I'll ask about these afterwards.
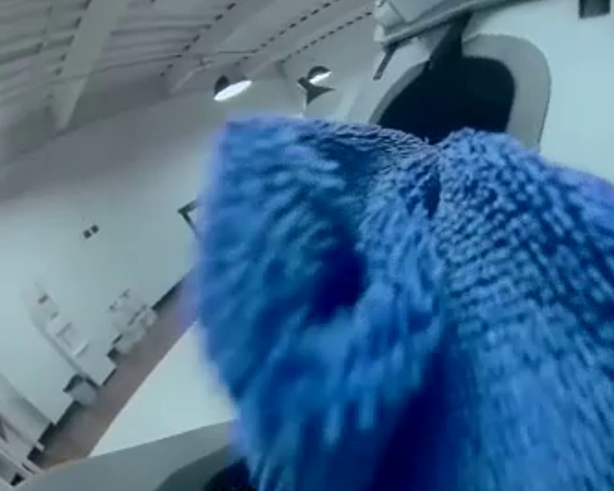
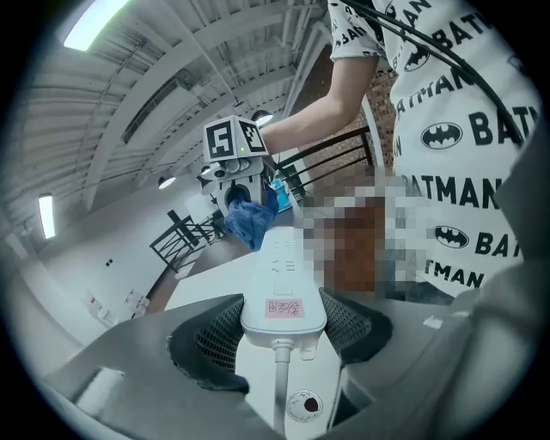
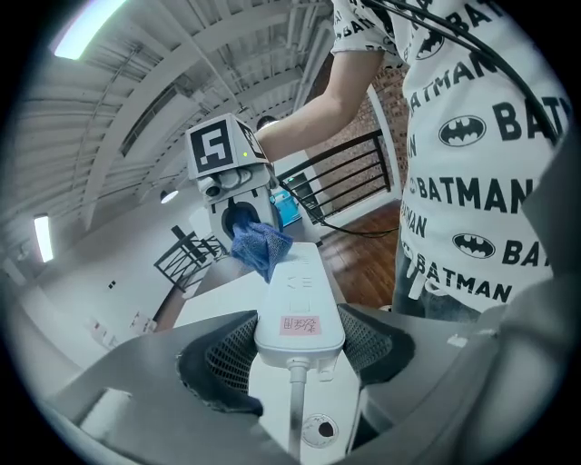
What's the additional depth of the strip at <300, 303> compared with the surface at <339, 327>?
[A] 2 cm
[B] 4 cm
A

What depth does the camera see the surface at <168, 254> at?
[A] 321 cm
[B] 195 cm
B

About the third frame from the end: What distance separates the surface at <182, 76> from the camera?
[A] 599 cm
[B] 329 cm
B

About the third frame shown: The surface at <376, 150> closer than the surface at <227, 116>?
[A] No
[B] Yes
A

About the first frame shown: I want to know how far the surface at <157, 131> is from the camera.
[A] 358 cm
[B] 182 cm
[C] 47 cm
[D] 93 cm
A

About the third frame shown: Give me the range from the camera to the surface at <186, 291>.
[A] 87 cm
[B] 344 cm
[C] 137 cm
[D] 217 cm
D

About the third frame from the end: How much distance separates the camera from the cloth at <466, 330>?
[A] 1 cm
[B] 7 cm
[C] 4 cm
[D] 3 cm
C

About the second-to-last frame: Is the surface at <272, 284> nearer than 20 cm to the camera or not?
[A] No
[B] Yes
B

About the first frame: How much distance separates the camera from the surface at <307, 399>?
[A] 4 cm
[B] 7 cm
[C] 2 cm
A

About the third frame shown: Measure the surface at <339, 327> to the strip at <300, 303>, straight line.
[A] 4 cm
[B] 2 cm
A

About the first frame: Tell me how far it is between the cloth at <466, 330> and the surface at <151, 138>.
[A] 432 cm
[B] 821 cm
A

